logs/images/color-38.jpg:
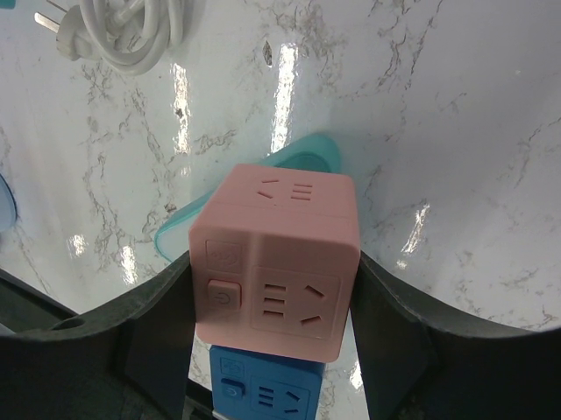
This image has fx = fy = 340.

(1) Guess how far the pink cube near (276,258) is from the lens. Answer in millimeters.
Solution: 117
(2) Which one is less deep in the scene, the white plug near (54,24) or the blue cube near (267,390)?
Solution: blue cube
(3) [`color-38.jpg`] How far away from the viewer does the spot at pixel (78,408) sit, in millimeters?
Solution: 61
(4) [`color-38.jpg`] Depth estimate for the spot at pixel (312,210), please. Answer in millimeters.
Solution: 130
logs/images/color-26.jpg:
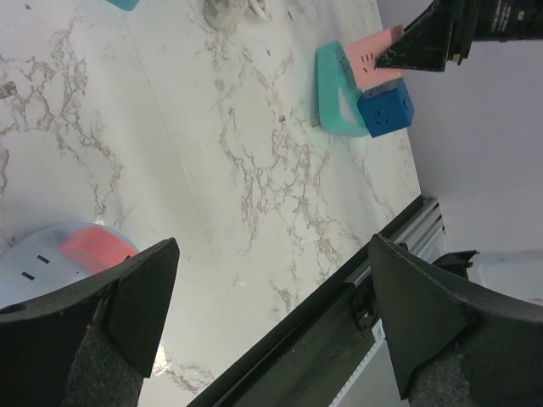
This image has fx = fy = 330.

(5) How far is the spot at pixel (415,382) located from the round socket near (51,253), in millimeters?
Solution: 228
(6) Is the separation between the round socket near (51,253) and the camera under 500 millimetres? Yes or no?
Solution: yes
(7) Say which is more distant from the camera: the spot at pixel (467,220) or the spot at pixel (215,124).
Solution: spot at pixel (467,220)
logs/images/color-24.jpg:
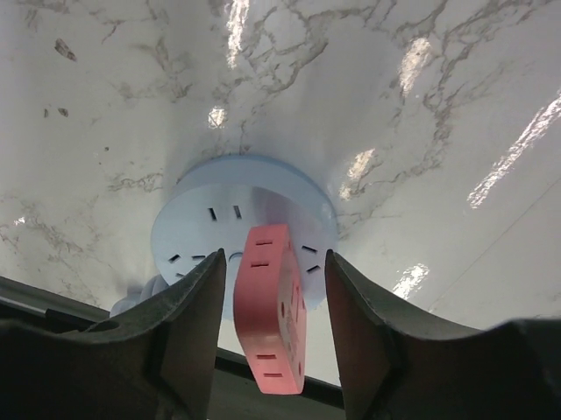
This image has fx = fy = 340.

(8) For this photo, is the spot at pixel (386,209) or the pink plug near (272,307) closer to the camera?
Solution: pink plug near (272,307)
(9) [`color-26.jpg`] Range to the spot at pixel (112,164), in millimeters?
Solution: 279
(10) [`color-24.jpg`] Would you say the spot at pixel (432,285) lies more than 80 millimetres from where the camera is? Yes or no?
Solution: yes
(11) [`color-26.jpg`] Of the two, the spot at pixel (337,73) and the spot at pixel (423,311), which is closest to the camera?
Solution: spot at pixel (423,311)
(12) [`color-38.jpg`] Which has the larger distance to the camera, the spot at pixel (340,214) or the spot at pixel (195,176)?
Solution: spot at pixel (195,176)
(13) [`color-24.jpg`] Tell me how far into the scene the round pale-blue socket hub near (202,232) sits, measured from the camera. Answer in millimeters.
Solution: 173
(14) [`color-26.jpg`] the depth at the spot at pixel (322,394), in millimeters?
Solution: 436
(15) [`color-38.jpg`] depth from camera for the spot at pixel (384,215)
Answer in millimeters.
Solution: 207
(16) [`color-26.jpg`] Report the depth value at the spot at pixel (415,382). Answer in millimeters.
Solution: 101
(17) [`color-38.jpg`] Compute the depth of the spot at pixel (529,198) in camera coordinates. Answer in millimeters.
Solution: 169
